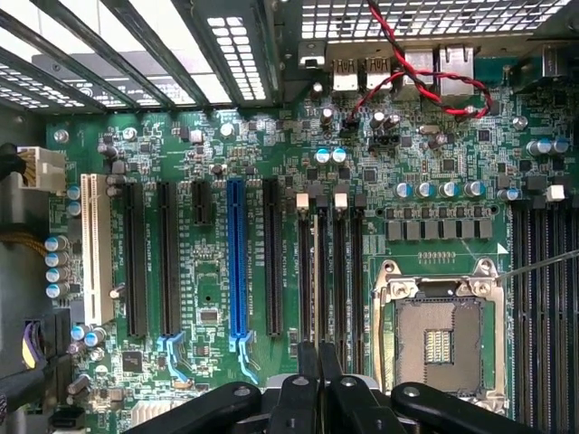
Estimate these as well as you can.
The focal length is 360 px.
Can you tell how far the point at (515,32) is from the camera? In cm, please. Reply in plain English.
Looks like 16.9 cm.

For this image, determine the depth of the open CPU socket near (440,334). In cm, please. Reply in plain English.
I'd say 20.7 cm.

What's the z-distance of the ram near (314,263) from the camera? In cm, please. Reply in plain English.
Around 20.8 cm.

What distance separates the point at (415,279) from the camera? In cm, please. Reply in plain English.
I'd estimate 20.5 cm.

